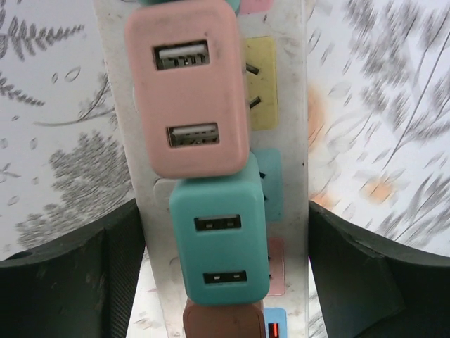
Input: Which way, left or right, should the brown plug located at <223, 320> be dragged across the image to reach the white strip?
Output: right
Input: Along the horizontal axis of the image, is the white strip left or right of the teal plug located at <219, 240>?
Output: right
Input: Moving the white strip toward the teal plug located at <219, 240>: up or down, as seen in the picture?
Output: down
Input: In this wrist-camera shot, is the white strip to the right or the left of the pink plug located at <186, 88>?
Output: right
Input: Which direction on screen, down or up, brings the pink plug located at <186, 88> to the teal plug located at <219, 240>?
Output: down
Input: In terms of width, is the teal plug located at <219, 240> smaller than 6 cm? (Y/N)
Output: Y
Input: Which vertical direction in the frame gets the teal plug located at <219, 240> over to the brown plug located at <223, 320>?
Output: down
